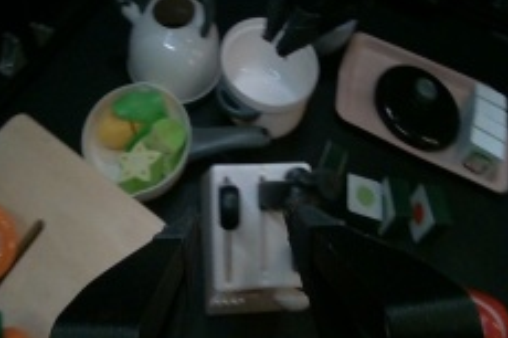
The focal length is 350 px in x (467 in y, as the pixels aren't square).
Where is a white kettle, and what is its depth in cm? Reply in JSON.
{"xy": [171, 38], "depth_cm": 39.8}
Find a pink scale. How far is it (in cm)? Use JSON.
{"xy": [358, 85], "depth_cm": 46.4}
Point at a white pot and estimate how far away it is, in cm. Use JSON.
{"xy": [270, 87], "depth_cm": 43.5}
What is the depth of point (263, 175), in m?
0.231
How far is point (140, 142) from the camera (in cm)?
36.4
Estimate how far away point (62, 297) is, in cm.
20.8
